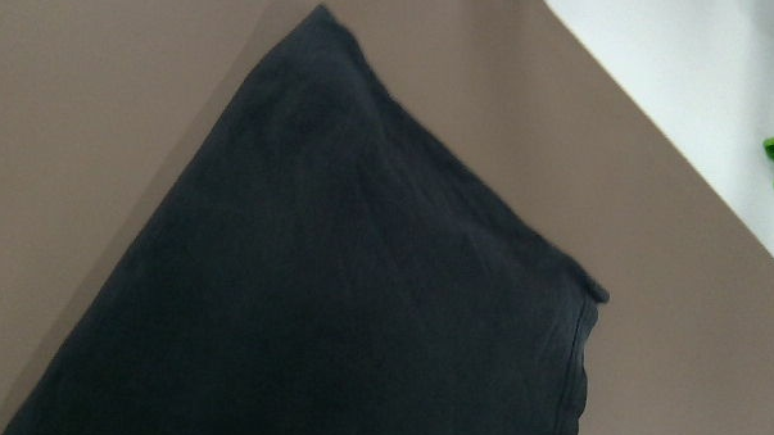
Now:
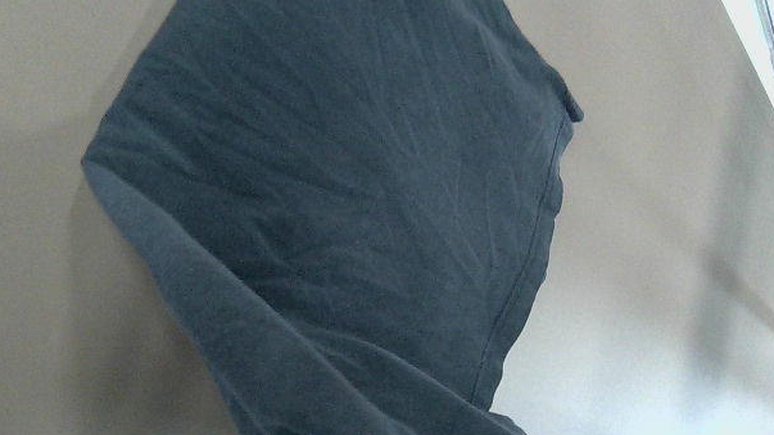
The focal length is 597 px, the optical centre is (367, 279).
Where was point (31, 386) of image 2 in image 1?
out of view
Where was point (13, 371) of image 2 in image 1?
out of view
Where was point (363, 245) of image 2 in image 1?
out of view
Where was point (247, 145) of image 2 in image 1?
out of view
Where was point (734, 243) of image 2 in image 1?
out of view
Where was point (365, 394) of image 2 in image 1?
out of view
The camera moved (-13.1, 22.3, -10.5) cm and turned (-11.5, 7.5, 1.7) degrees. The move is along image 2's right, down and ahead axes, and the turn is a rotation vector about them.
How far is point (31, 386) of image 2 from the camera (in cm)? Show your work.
Same point in image 1: out of view, so can't triangulate
Depth ≈ 25.2 cm
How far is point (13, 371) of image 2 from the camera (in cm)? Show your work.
Same point in image 1: out of view, so can't triangulate
Depth ≈ 24.8 cm
